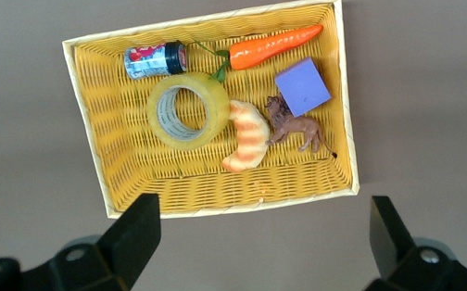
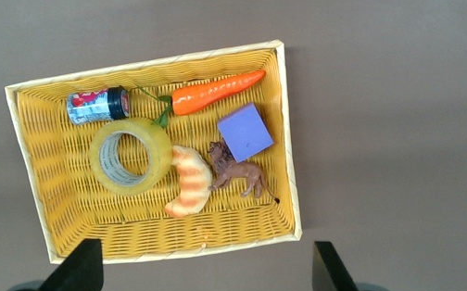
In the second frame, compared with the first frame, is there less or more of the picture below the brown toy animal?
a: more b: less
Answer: b: less
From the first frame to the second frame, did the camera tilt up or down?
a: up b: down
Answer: a: up
